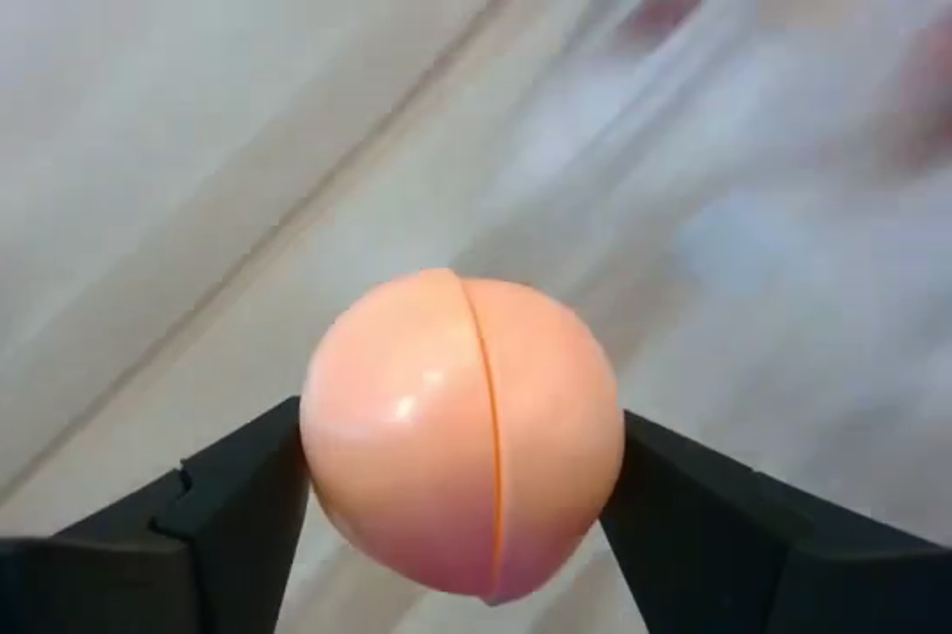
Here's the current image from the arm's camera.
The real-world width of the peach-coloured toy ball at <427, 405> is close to 49 millimetres.
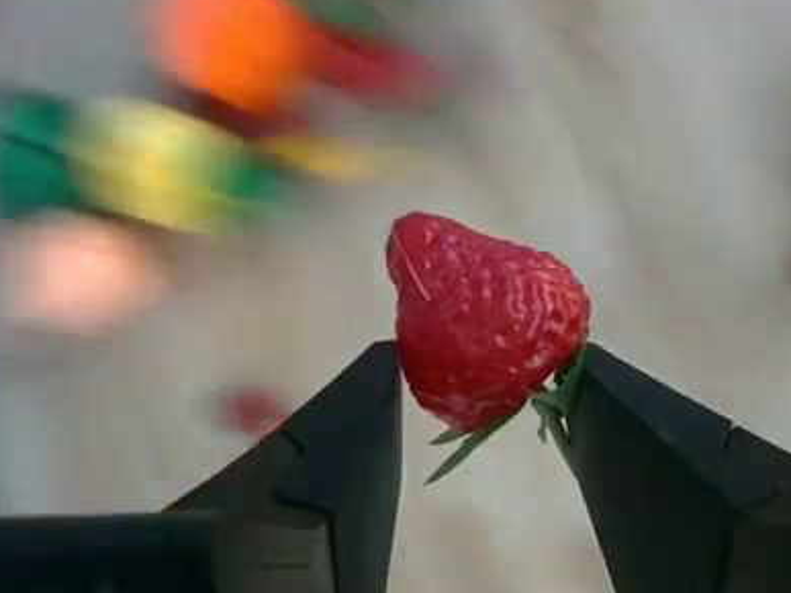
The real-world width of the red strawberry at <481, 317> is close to 27 millimetres.
